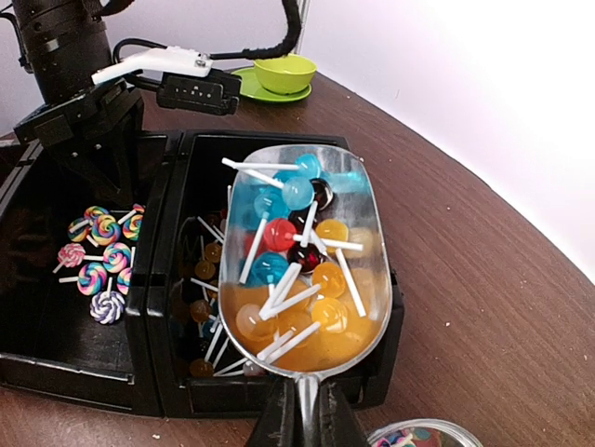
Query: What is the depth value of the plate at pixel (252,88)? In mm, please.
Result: approximately 515 mm
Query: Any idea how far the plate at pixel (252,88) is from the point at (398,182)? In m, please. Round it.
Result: approximately 0.30 m
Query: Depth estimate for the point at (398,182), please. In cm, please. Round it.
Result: approximately 41 cm
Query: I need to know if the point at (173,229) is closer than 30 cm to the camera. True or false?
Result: true
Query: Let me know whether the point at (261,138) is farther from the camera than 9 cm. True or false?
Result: true
